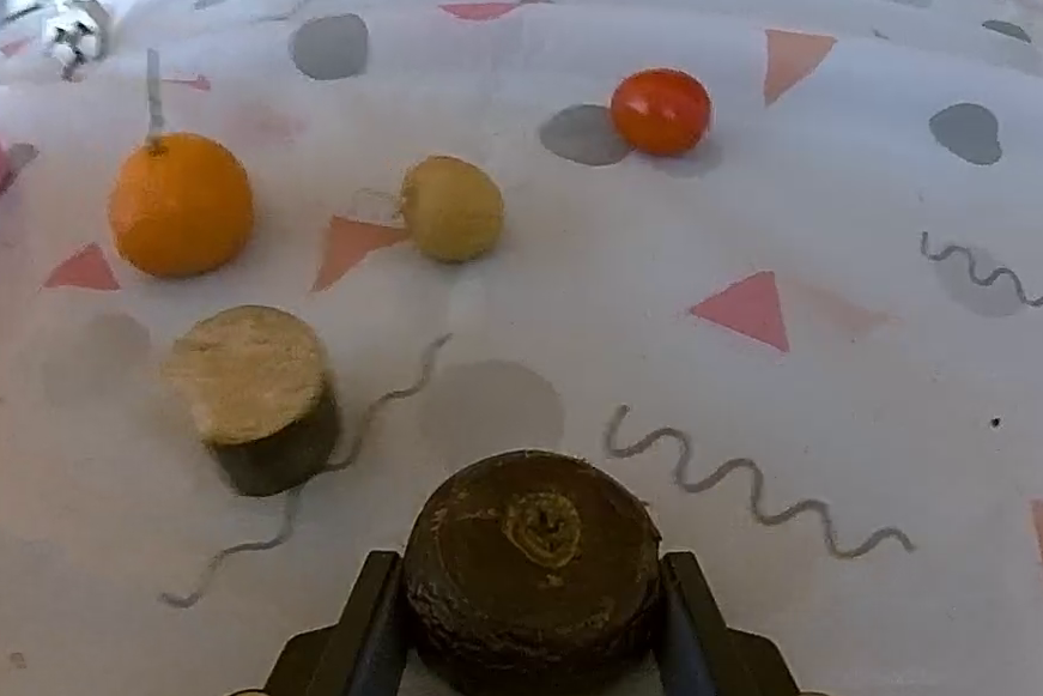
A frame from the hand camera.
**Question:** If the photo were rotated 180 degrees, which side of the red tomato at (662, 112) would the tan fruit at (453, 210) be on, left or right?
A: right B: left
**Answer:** A

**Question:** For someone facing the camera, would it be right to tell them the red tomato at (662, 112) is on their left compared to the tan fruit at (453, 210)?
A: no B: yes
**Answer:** B

